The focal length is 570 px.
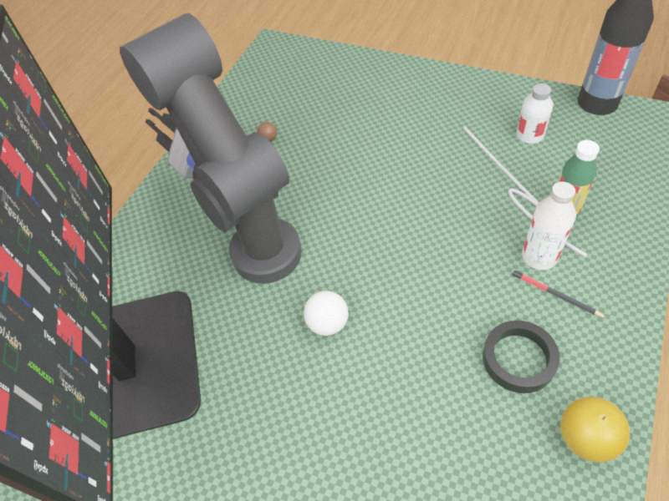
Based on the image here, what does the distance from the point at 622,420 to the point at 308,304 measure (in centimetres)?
43.6

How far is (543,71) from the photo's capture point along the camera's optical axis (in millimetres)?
2186

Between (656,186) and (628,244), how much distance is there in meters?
0.144

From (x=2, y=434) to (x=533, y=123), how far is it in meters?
0.929

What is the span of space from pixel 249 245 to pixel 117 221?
305 millimetres

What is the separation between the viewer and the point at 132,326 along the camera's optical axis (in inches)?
35.50

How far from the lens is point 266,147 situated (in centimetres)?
78.6

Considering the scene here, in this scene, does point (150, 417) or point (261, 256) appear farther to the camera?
point (261, 256)

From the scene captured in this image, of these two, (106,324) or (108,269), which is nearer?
(106,324)

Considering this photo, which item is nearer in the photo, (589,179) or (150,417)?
(150,417)

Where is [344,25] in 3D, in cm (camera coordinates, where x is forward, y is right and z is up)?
(246.6, 4.1, 96.9)

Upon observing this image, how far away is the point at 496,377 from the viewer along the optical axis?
0.800m

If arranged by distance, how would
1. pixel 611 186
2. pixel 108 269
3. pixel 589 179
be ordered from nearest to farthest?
pixel 108 269
pixel 589 179
pixel 611 186

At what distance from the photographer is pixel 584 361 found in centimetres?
81.8

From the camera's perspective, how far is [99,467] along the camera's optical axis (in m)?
0.629

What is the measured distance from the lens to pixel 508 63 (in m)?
2.231

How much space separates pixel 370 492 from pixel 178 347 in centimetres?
35.4

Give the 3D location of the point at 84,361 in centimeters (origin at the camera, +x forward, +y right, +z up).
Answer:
(65.6, -28.6, -12.7)

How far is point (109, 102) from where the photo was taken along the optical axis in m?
2.294

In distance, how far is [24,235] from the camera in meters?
0.583

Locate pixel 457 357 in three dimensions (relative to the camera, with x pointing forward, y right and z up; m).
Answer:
(0.837, 0.179, -0.157)

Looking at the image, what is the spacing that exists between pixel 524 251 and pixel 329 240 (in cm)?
31.9

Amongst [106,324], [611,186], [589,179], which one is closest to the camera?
[106,324]
